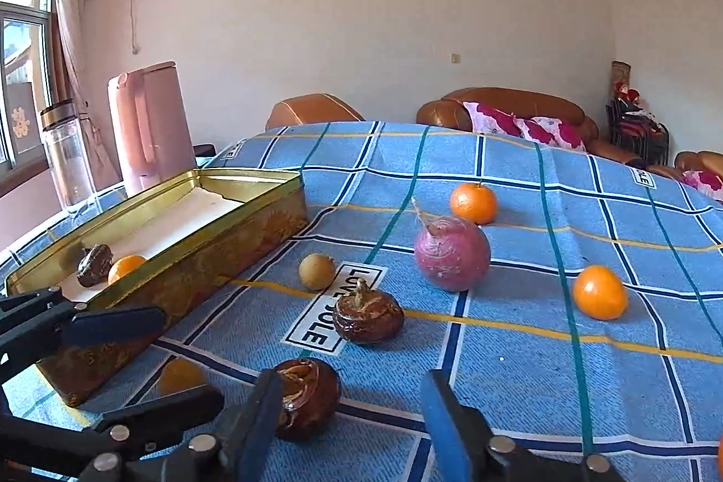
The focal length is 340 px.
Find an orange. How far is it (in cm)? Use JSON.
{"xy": [599, 294], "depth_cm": 18.0}
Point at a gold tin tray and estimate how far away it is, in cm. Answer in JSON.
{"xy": [180, 276], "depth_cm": 21.8}
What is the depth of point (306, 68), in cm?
214.1
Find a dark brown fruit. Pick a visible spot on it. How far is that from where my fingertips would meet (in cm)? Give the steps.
Where the fingertips would meet: at (352, 383), depth ~ 12.9 cm
Dark brown fruit: at (365, 316), depth ~ 18.3 cm
Ahead = object depth - fingertip depth = 18.3 - 12.9 = 5.4 cm
Right of the fingertips ~ 0.8 cm
Down from the fingertips ~ -2.2 cm
Total distance = sqrt(ahead**2 + right**2 + down**2) = sqrt(5.4**2 + 0.8**2 + (-2.2)**2) = 5.9 cm
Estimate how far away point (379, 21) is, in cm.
204.0
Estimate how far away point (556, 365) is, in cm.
16.4
